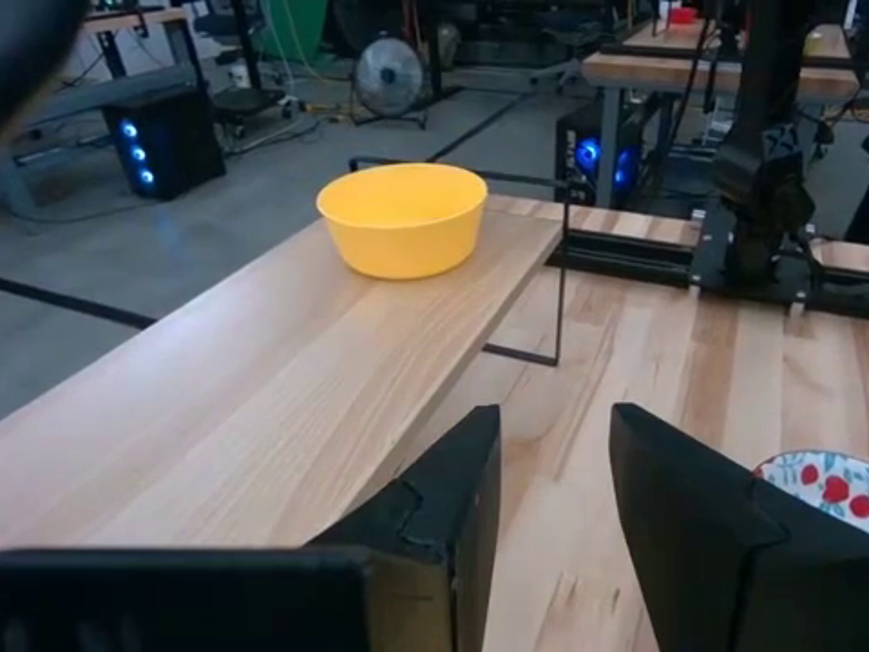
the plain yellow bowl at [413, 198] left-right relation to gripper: left
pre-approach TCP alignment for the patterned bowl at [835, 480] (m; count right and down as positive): +0.207, +0.170
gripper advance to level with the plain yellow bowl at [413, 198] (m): 0.349
